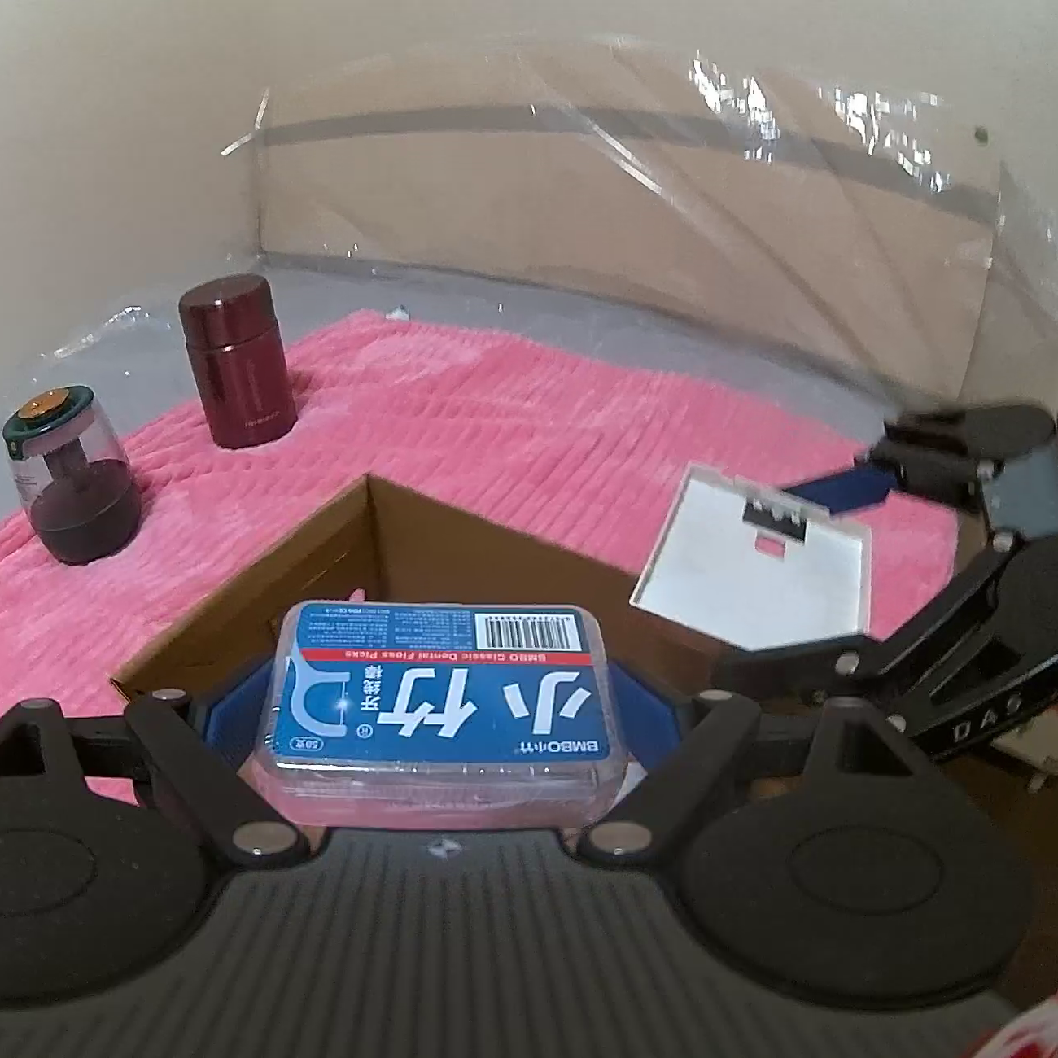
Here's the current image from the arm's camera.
longest extent of the blue label	69 millimetres.
depth at the blue label	126 millimetres.
dist the open cardboard box at (329, 561) to the blue label at (439, 699)	269 millimetres.
which farther the plastic-wrapped board or the open cardboard box	The plastic-wrapped board.
